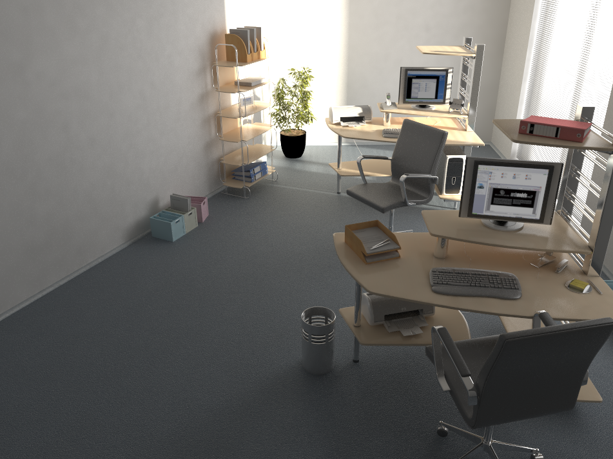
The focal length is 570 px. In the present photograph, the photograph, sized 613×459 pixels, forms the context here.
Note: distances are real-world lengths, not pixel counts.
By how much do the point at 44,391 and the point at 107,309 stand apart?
871mm

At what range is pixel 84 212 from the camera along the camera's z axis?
4629 mm

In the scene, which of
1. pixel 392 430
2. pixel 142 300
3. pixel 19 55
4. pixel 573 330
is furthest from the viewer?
pixel 142 300

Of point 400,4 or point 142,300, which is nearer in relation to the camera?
point 142,300

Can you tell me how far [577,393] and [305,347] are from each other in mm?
1550

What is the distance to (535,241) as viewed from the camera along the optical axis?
322 cm

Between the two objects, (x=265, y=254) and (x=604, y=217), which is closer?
(x=604, y=217)

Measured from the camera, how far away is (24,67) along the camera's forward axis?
389cm

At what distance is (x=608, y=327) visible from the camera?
2267 mm

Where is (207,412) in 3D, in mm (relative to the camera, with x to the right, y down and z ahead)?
(-569, 1048, 3271)

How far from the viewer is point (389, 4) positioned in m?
6.93

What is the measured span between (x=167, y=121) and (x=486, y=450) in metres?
3.88

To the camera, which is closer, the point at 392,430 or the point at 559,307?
the point at 559,307

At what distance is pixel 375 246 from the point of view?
11.0 ft

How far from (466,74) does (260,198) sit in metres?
2.49

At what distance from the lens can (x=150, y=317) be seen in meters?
4.11

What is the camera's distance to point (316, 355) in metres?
3.49

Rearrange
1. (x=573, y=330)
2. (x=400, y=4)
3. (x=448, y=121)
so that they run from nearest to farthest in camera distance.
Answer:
(x=573, y=330) → (x=448, y=121) → (x=400, y=4)

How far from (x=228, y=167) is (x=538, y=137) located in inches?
150

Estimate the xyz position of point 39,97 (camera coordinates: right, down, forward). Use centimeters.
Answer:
(-189, -94, 404)

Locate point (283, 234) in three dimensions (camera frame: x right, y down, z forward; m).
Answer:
(-0.22, 0.05, 5.30)

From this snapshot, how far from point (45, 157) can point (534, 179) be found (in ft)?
11.0

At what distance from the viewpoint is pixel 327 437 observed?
3.10 m
